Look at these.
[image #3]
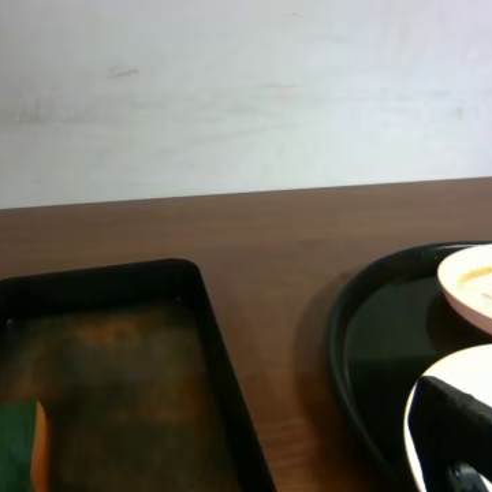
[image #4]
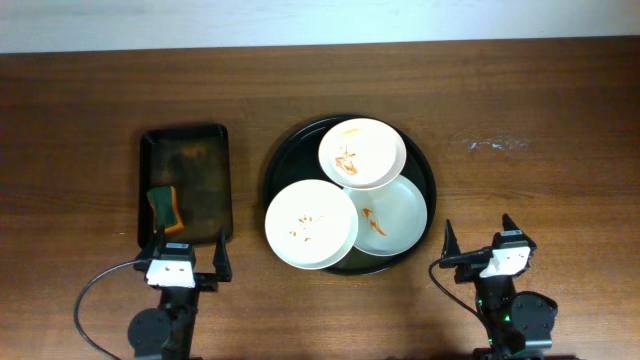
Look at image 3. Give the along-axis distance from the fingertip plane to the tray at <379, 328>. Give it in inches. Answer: 9.1
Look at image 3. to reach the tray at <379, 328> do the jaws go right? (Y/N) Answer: Y
